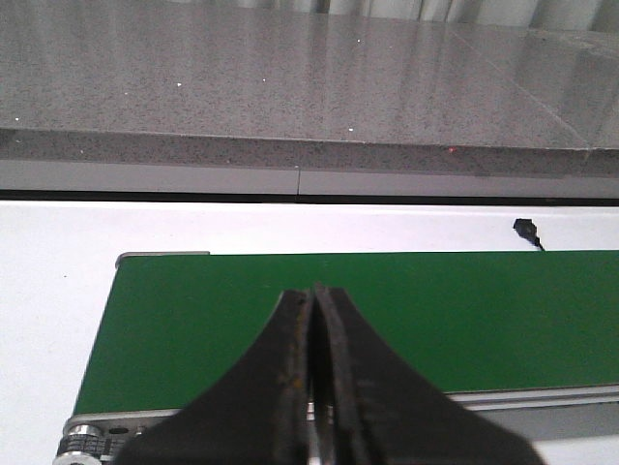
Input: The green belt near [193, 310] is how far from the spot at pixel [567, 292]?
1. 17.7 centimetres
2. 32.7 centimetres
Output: 2
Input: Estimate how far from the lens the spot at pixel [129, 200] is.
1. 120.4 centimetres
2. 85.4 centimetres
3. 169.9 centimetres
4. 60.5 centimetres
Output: 4
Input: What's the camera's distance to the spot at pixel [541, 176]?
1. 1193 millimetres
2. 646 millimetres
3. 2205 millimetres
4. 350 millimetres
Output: 2
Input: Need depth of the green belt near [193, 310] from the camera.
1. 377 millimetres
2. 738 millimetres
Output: 1
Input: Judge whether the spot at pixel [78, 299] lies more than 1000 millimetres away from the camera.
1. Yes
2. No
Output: 2
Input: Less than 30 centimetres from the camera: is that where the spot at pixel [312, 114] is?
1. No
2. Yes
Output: 1
